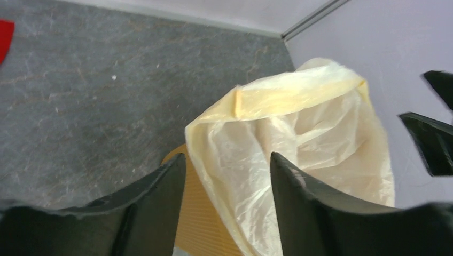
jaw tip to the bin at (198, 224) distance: 203mm
